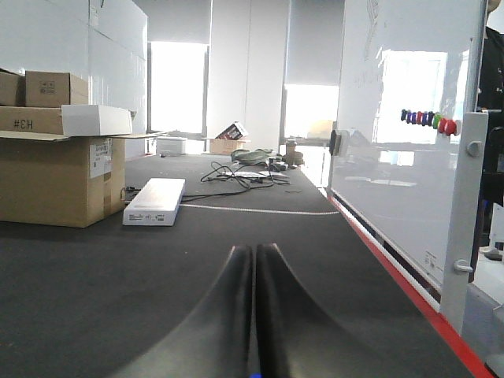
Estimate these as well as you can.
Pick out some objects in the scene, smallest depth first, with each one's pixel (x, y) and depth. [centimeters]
1. whiteboard: [400, 177], 94.5 cm
2. white flat box: [77, 120], 94.6 cm
3. large brown cardboard box: [79, 182], 101.9 cm
4. small brown cardboard box: [51, 90], 105.7 cm
5. white flat box: [157, 204], 115.7 cm
6. black cable: [220, 172], 226.0 cm

